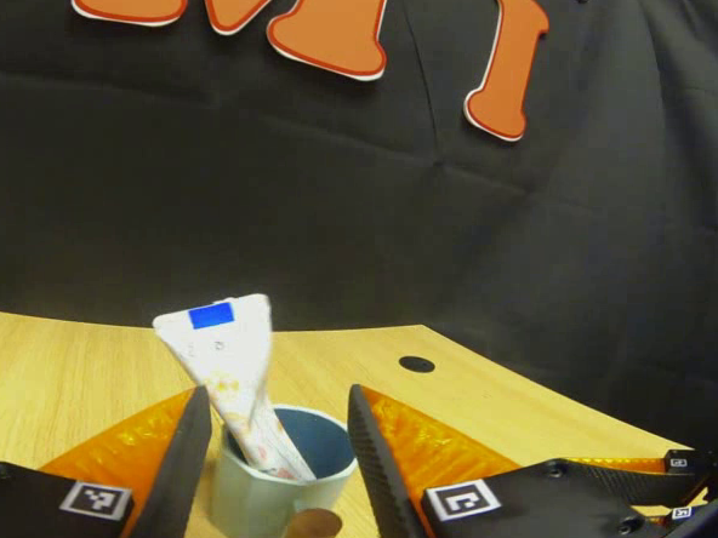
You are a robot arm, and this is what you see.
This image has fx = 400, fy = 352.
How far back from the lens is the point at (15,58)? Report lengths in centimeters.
21.6
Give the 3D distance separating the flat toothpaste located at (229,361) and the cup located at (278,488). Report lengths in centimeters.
8.0
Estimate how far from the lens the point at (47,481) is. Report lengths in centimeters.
5.7
